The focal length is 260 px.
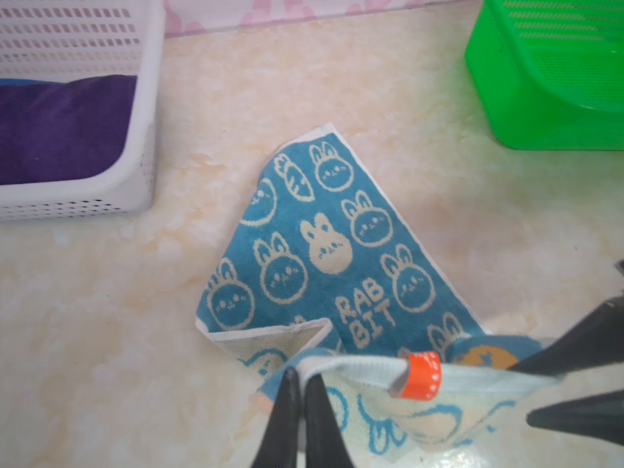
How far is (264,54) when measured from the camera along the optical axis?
1.306 ft

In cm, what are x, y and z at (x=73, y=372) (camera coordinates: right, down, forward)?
(-21.4, 11.6, 22.4)

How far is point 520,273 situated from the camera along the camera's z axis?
0.305 m

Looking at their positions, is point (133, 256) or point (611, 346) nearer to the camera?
point (611, 346)

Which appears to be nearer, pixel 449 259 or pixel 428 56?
pixel 449 259

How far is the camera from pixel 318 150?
1.093ft

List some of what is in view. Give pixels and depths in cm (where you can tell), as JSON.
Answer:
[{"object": "teal rabbit towel", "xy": [325, 243], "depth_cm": 29.3}, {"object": "purple towel", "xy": [28, 130], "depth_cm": 26.6}, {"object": "empty green basket", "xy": [543, 121], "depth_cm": 31.7}, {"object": "white basket", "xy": [142, 121], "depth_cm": 20.4}, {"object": "orange tag", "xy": [419, 376]}]

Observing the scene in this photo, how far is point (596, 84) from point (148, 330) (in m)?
0.698

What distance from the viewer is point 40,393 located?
0.215 meters

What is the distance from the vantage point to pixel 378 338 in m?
0.261

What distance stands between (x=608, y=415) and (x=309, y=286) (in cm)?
20.8

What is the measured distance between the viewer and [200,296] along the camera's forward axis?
259mm

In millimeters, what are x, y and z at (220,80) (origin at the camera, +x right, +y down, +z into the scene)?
(-132, -206, 369)

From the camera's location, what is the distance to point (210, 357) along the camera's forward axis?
24.0 centimetres

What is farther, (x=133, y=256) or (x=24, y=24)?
(x=24, y=24)

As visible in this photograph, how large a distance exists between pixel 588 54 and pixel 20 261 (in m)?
0.842

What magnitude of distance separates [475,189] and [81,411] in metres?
0.467

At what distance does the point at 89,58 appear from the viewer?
0.329m
